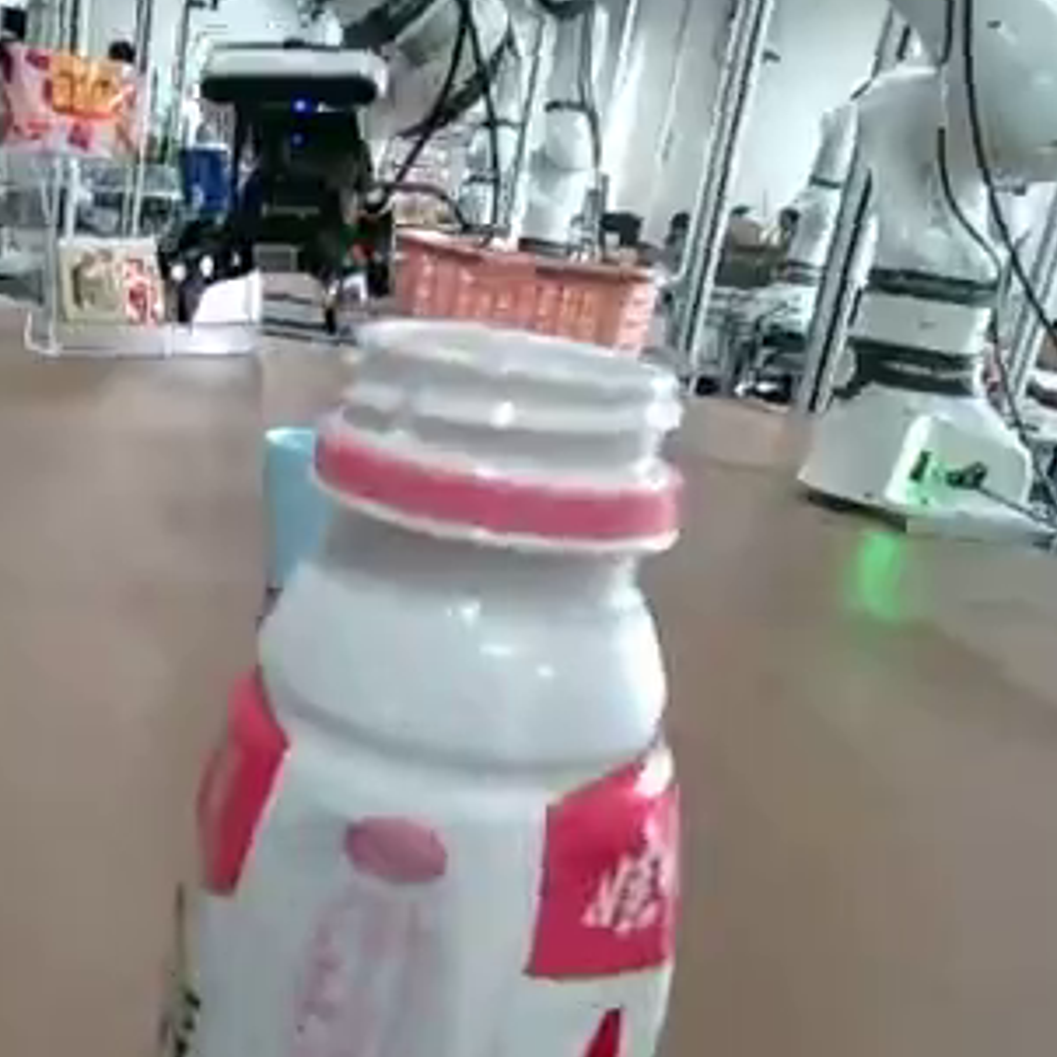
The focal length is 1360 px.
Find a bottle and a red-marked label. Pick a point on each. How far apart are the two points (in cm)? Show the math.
Bottle: pixel (414, 1013), depth: about 14.3 cm
Red-marked label: pixel (614, 831), depth: about 14.4 cm
Difference across the image: about 2.8 cm
Depth difference = 14.4 - 14.3 = 0.1 cm
Distance = sqrt(difference across the image^2 + depth difference^2) = sqrt(2.8^2 + 0.1^2) = 2.8 cm
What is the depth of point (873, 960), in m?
0.44
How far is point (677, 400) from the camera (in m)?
0.14
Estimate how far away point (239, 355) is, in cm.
160.3
